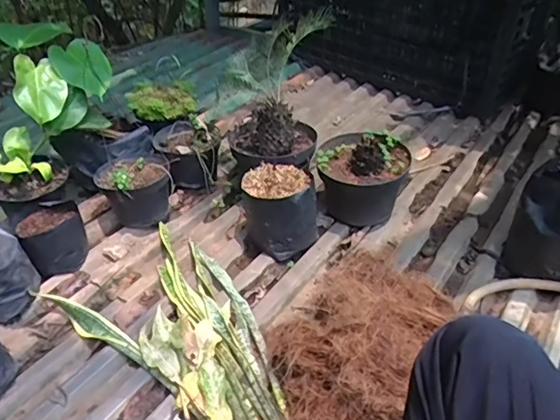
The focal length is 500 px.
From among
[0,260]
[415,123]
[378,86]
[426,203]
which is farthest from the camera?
[378,86]

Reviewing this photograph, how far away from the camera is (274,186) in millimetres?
1054

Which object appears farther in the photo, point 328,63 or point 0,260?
point 328,63

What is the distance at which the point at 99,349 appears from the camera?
0.912 m

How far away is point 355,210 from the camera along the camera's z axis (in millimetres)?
1146

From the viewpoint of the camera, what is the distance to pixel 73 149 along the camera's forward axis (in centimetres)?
121.8

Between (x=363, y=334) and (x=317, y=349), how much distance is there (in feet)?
0.342

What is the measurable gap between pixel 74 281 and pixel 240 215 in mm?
390

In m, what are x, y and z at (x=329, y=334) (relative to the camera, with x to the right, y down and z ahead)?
(0.071, 0.178, 0.714)

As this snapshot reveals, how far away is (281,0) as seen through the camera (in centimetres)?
197.3

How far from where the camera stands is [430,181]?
51.73 inches

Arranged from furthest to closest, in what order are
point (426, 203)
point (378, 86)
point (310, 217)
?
1. point (378, 86)
2. point (426, 203)
3. point (310, 217)

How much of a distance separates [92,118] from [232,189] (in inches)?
14.17

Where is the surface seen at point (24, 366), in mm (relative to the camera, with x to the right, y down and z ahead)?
(-459, 281, 896)

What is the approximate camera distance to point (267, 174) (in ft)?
3.505

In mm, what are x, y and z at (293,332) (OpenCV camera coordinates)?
(21, 191, 777)

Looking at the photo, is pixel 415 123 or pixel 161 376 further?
pixel 415 123

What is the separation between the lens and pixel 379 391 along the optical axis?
641mm

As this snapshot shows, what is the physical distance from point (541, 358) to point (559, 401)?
37mm

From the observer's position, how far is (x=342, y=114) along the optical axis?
66.53 inches

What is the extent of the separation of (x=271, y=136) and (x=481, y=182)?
58.7 centimetres

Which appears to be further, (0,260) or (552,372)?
(0,260)

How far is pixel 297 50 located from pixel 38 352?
1.455 meters
